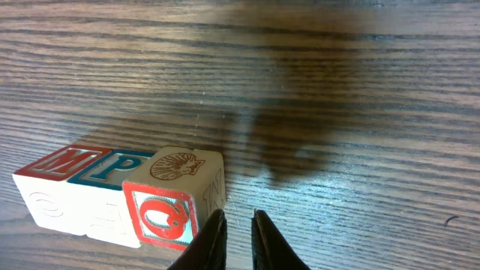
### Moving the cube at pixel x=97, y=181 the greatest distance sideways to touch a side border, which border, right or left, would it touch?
right

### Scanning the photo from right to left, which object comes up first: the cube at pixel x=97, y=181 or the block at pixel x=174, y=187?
the block

